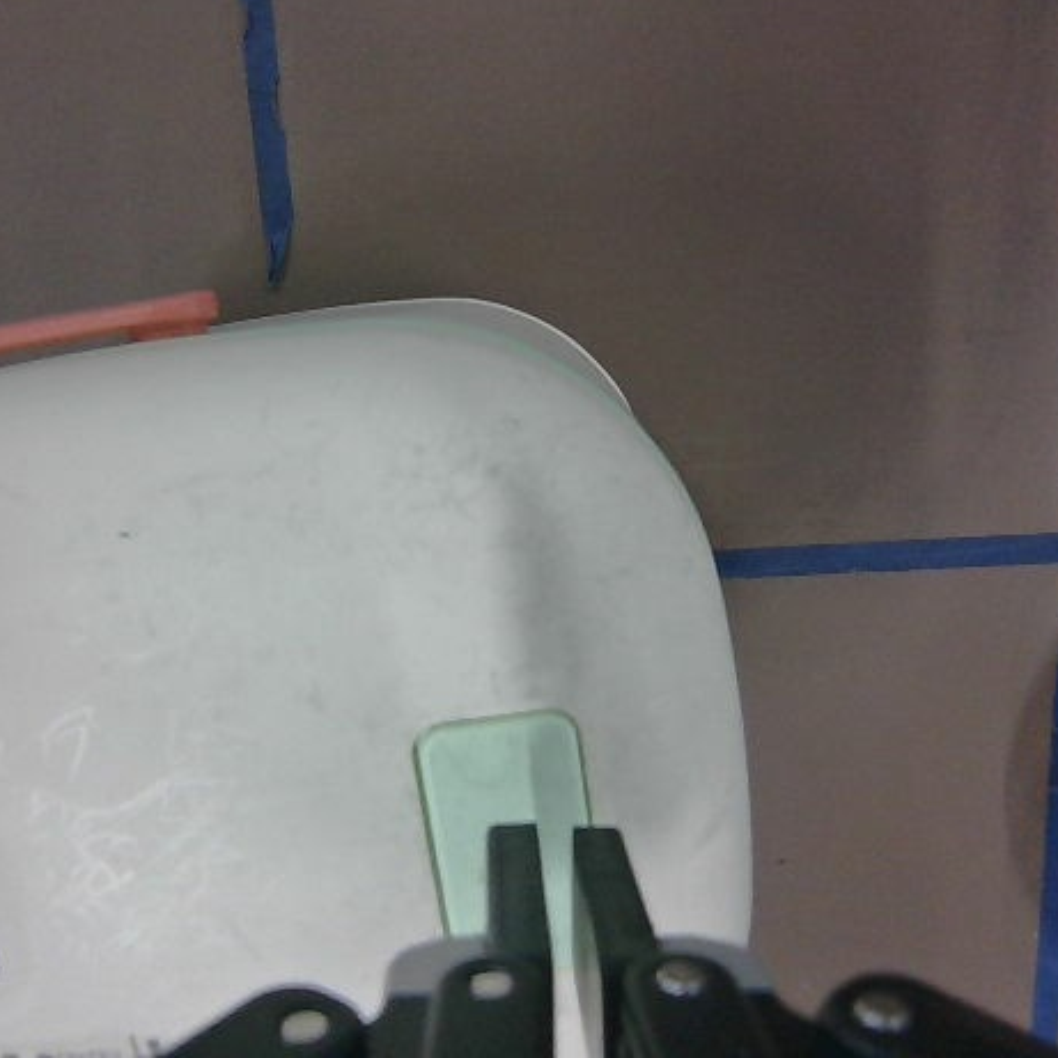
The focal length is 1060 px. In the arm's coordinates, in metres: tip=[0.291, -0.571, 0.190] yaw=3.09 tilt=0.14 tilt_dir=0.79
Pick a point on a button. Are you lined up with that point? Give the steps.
Button: pixel (503, 783)
Going straight down, the gripper lands at: (564, 572)
Error right in the image ≈ -0.008 m
Error up in the image ≈ 0.015 m (measured in the arm's xy plane; from this camera angle, the point appears below the landing spot)
Image right, in the arm's axes = (cos(yaw), sin(yaw)) = (cos(3.09), sin(3.09)) = (-0.999, 0.052)
Image up, in the arm's axes = (-sin(yaw), cos(yaw)) = (-0.052, -0.999)
Move = error right × image right + error up × image up = -0.008 × (-0.999, 0.052) + 0.015 × (-0.052, -0.999) = (0.007, -0.015) m
Goal = tip + move = (0.291, -0.571) + (0.007, -0.015) = (0.298, -0.586) m
Length of the move = √(0.007² + (-0.015)²) = 0.017 m
Lined up (within 0.02 m)? 0.017 < 0.02, so yes
